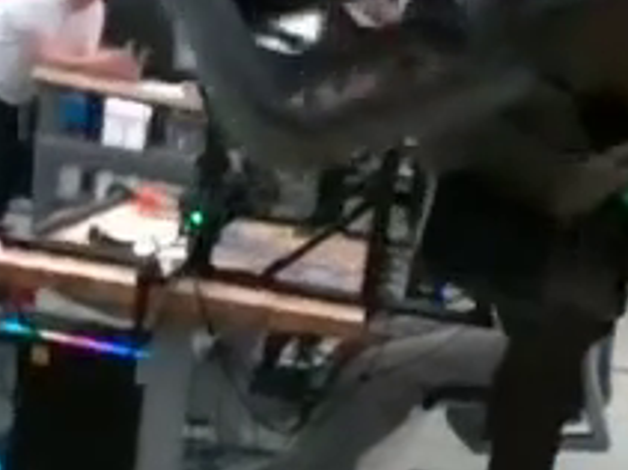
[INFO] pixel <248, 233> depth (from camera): 96.5 inches
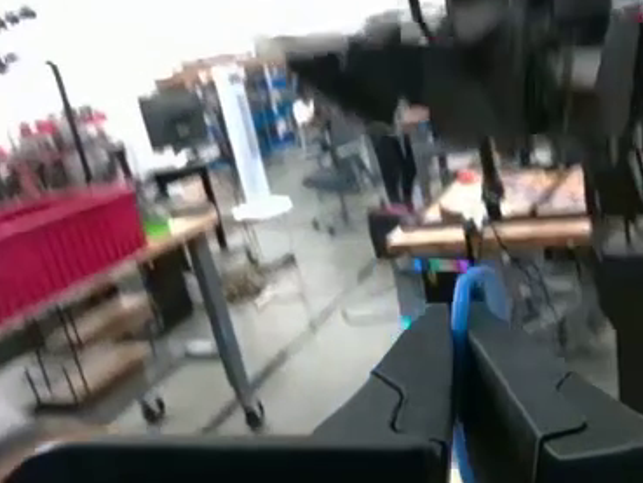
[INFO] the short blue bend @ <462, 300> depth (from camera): 4.0 inches
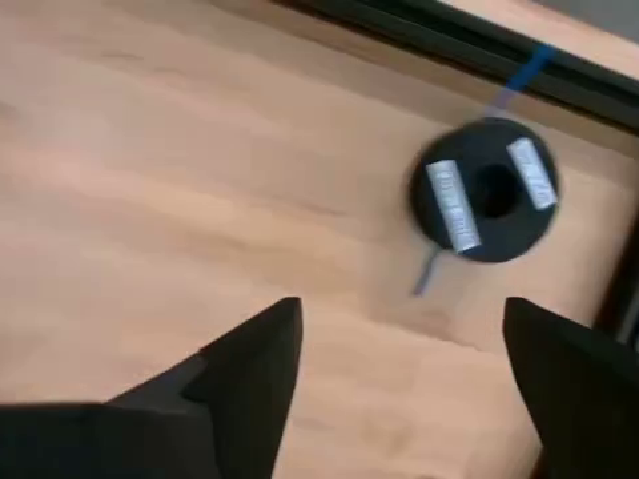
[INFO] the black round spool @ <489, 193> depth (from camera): 7.6 inches
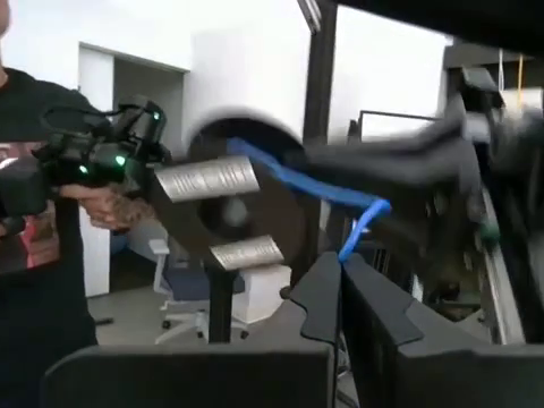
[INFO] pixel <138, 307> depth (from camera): 124.8 inches
